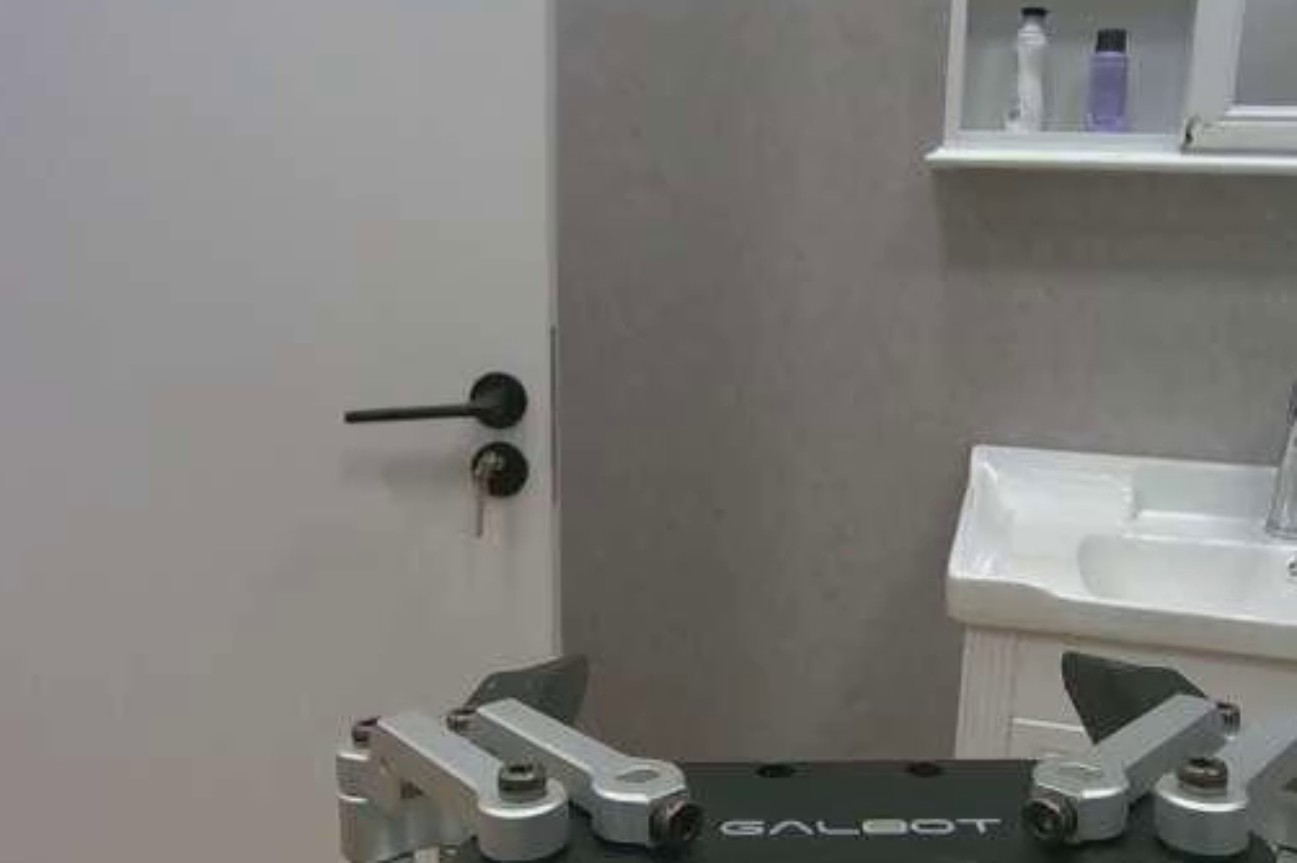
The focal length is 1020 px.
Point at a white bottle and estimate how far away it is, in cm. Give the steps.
Location: (1024, 117)
Edges: (1025, 133), (1040, 10)
Span in the image = sqrt((1040 - 1025)^2 + (133 - 10)^2) = 124 px
Physical span: about 14.8 cm
Distance from the camera = focal length * physical span / span in the image = 1020 * 14.8 / 124 = 121.7 cm
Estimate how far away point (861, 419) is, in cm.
144.5
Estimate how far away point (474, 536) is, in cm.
96.0
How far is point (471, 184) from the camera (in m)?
0.900
